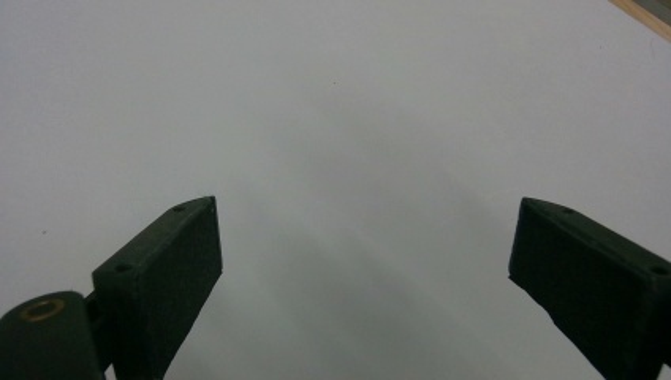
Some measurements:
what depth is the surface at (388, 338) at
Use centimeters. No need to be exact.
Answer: About 13 centimeters.
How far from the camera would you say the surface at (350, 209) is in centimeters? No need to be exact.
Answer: About 15 centimeters.
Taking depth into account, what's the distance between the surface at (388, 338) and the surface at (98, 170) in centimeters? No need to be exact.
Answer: About 12 centimeters.
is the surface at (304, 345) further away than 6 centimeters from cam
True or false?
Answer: True.
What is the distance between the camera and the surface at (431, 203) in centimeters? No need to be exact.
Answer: About 16 centimeters.
